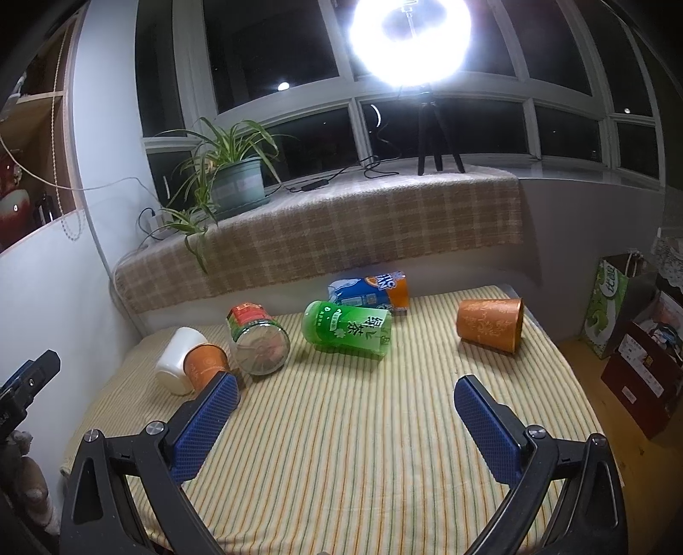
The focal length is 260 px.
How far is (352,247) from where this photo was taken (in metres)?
0.453

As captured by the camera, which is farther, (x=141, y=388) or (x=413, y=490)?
(x=141, y=388)

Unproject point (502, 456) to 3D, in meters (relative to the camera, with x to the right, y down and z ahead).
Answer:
(0.052, 0.053, 0.063)

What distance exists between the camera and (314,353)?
15.43 inches

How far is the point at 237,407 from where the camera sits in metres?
0.317

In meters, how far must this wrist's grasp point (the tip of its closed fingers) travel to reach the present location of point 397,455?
0.163

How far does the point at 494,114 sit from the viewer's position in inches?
35.81

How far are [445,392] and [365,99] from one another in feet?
3.837

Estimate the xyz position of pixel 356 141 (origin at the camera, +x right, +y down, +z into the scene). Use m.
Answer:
(0.057, -0.697, 1.037)

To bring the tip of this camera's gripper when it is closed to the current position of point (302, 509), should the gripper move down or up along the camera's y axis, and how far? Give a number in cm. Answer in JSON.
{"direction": "down", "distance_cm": 16.7}

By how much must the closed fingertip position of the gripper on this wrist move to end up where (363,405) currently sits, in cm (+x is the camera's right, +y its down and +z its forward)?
(2.2, 9.3, 16.1)

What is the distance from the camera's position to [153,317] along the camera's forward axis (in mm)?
562

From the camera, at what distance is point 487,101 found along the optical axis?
87.9 cm

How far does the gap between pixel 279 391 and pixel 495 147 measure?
1.394 meters

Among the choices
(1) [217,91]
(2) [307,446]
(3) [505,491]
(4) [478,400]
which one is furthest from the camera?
(1) [217,91]

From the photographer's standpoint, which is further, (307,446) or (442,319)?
(442,319)

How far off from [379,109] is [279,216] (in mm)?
926

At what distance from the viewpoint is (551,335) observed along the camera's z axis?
536 millimetres

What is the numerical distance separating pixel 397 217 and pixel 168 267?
0.486 meters

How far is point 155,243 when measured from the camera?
2.030 ft

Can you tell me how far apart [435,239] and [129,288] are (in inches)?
28.79

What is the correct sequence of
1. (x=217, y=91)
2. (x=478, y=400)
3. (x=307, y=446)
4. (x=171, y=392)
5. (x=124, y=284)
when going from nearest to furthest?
(x=478, y=400)
(x=307, y=446)
(x=171, y=392)
(x=124, y=284)
(x=217, y=91)

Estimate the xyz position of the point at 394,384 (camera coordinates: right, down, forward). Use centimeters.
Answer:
(6.3, 10.9, 30.8)

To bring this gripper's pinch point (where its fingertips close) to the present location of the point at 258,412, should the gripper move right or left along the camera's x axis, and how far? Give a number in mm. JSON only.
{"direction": "left", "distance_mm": 112}

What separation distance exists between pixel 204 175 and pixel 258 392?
0.388 meters

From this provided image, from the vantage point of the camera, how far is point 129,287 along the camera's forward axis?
51.3cm

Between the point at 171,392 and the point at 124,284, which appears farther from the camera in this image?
the point at 124,284
